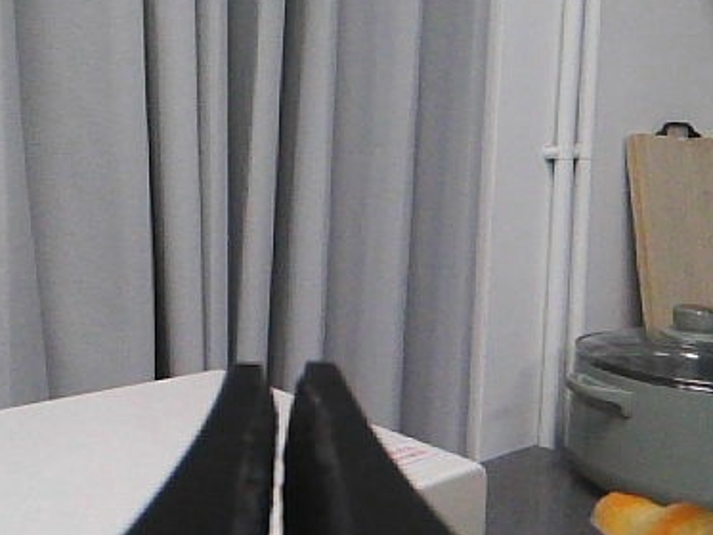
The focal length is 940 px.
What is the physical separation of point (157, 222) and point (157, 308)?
2.72 inches

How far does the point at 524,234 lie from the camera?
3.444 feet

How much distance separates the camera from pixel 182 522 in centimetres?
7.9

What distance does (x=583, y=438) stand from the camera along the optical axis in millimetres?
988

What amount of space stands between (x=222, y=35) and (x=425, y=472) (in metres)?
0.411

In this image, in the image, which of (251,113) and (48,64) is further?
(251,113)

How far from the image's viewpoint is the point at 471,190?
97.1cm

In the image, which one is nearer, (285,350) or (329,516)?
(329,516)

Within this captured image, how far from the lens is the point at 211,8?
714mm

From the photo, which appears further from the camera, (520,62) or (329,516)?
(520,62)

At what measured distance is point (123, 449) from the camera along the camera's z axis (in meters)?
0.461

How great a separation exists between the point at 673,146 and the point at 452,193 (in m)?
0.427

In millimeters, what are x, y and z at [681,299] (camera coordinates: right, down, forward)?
(402, 36, 1226)

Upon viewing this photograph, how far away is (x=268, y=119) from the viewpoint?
0.769 meters

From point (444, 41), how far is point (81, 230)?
42.8cm

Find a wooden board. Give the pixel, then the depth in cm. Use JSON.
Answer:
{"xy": [687, 224], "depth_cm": 125.1}

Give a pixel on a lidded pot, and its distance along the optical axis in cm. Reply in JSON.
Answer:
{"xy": [687, 413], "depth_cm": 89.5}

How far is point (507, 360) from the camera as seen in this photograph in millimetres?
1056

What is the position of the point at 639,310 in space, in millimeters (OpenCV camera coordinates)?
(351, 51, 1226)
